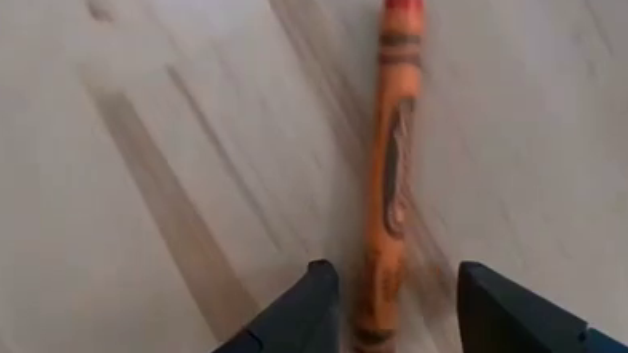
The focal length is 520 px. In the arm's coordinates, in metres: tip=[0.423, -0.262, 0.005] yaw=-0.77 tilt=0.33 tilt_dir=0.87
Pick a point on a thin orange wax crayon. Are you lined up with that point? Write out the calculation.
Thin orange wax crayon: at (387, 195)
Spot straight below the gripper: (407, 282)
Offset right in the picture ≈ -0.005 m
Offset up in the picture ≈ 0.018 m
Picture right, in the arm's axes = (cos(yaw), sin(yaw)) = (cos(-0.77), sin(-0.77)) = (0.718, -0.696)
Picture up, in the arm's axes = (-sin(yaw), cos(yaw)) = (0.696, 0.718)
Move = offset right * picture right + offset up * picture up = -0.005 * (0.718, -0.696) + 0.018 * (0.696, 0.718) = (0.009, 0.016) m
Target = tip + move = (0.423, -0.262) + (0.009, 0.016) = (0.432, -0.246) m
Distance to move = sqrt(0.009^2 + 0.016^2) = 0.018 m
Lined up (within 0.02 m)? 0.018 < 0.02, so yes
